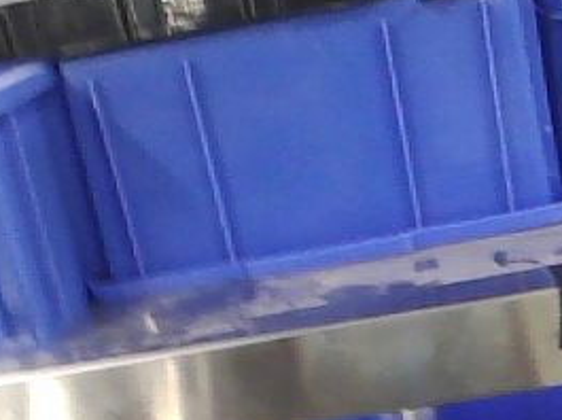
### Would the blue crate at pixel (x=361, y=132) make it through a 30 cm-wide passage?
yes

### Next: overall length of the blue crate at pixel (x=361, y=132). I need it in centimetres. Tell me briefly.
The maximum extent of the blue crate at pixel (x=361, y=132) is roughly 33 cm.

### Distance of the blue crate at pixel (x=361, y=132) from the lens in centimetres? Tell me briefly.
Measured from the camera, the blue crate at pixel (x=361, y=132) is 72 cm away.

